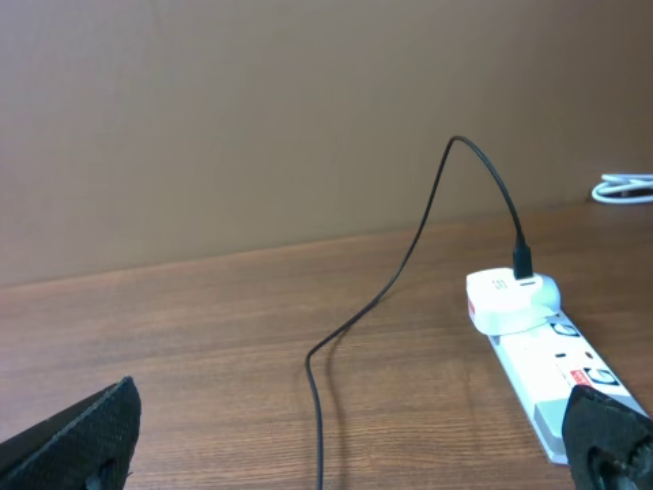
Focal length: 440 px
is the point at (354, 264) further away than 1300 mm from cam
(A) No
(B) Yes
A
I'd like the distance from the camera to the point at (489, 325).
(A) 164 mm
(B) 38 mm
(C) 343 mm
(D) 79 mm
C
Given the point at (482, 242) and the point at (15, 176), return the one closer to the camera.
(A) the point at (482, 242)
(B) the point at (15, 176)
A
